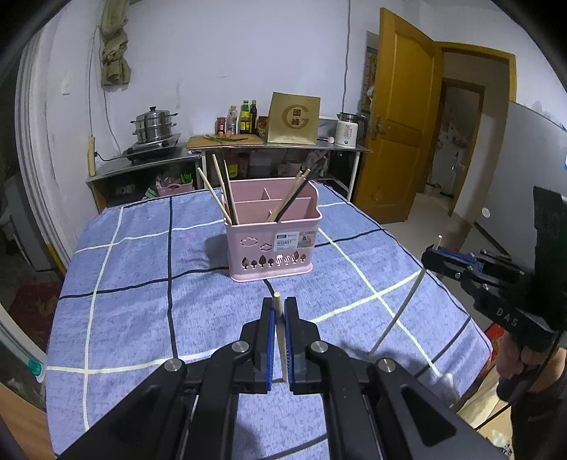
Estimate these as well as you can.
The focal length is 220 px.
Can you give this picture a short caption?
Robot grippers sorting chopsticks at a table
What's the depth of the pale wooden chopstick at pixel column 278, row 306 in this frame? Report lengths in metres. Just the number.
0.11
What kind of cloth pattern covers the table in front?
Blue and white checks with stripes
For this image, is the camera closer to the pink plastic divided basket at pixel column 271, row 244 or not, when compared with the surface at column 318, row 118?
yes
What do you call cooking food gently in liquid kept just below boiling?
Simmering
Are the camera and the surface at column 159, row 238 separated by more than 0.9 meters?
no
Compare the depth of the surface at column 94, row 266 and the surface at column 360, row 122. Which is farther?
surface at column 360, row 122
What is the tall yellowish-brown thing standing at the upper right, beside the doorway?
An open wooden door
